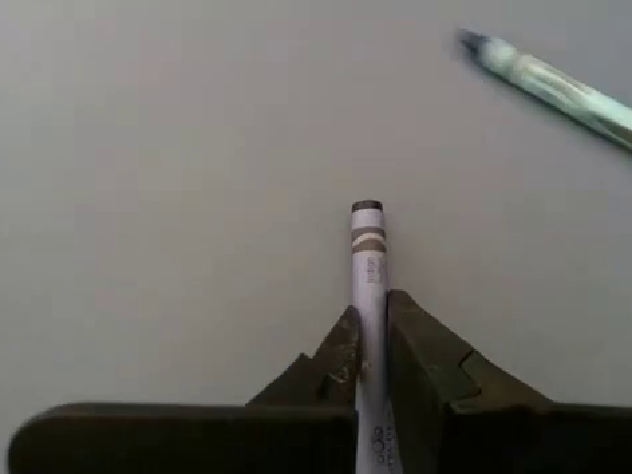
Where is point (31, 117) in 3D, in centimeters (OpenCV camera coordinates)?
(-8.8, -3.7, 13.2)

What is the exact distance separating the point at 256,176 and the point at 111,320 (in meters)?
0.053

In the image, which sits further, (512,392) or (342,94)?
(342,94)

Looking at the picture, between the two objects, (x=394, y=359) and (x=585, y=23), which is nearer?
(x=394, y=359)

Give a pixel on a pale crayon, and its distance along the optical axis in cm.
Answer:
(368, 252), 10.2 cm

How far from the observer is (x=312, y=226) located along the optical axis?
0.112m

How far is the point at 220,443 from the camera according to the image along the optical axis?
0.034 meters

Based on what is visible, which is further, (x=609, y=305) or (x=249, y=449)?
(x=609, y=305)

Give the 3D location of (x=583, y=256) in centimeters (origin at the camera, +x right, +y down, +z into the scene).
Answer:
(6.3, 0.5, 10.2)

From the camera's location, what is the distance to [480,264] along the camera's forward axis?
0.342 feet

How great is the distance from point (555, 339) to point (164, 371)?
92 millimetres

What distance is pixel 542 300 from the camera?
0.100 m

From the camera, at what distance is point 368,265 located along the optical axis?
3.98 inches

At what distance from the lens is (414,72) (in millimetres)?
123

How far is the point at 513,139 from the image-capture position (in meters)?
0.113

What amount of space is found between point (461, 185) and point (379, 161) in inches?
0.86

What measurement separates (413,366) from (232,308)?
0.170ft

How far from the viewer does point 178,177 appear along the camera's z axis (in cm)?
12.0
